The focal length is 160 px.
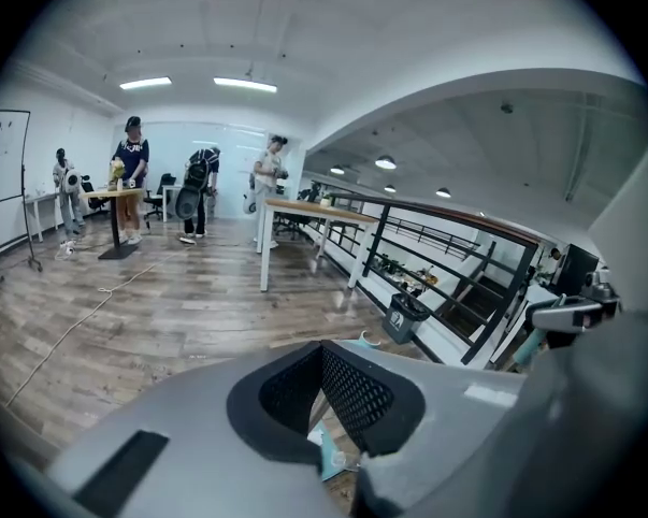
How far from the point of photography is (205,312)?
3.065ft

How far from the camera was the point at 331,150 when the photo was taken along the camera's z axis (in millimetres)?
6032

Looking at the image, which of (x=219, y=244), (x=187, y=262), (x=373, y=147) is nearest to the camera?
(x=187, y=262)

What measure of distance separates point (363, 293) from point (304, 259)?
0.94 m

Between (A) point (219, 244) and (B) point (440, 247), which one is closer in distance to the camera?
(A) point (219, 244)

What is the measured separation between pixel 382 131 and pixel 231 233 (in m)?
4.48

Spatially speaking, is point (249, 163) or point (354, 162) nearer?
point (249, 163)

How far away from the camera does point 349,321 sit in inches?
48.03

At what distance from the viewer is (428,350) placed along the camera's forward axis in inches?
38.86

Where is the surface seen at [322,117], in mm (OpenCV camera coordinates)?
(-11, -3384, 3164)

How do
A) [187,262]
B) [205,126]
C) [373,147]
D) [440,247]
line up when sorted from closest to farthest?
[187,262]
[205,126]
[373,147]
[440,247]

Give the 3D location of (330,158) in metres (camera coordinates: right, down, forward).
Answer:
(0.294, -4.394, 6.436)

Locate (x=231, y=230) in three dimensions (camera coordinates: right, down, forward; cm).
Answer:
(-175.4, -54.3, 281.8)

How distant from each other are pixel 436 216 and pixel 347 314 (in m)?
1.07

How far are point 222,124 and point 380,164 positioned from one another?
13.500 feet

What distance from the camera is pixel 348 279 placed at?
1.91 m

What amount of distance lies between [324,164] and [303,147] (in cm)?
304.2

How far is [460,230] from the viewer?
5343 mm

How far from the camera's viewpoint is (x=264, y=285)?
1.30 metres

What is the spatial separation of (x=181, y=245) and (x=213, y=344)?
5.789 ft

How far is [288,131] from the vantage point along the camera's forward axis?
3.55m

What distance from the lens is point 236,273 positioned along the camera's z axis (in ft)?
4.90

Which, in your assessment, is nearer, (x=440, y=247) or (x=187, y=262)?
(x=187, y=262)
